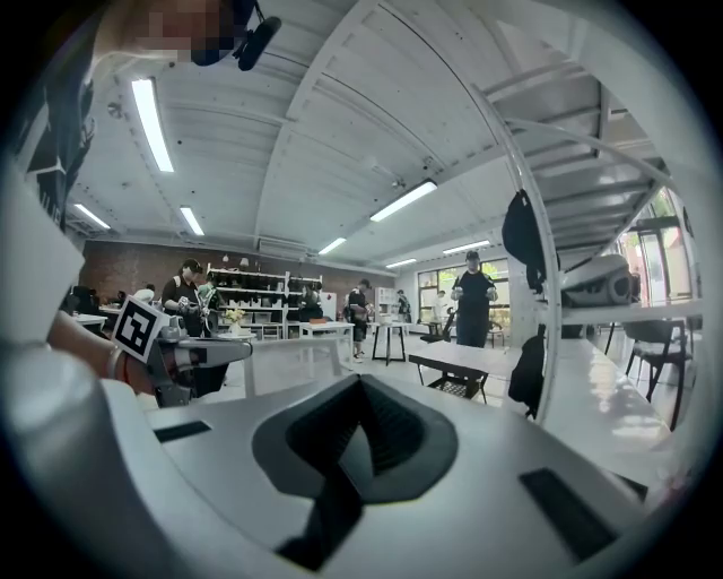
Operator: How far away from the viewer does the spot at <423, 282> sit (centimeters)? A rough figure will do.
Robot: Close to 538 cm.
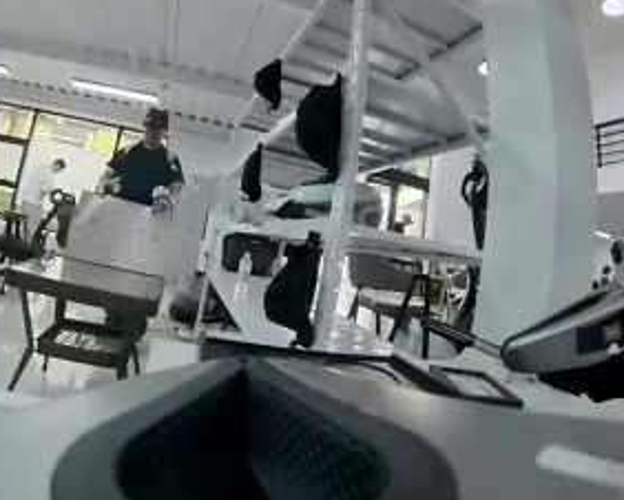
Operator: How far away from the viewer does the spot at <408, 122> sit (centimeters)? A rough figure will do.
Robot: Close to 115 cm.
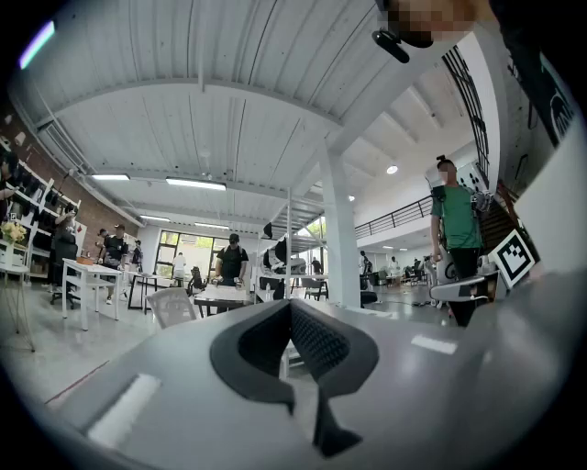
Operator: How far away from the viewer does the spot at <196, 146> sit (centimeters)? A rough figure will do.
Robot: Close to 186 cm.
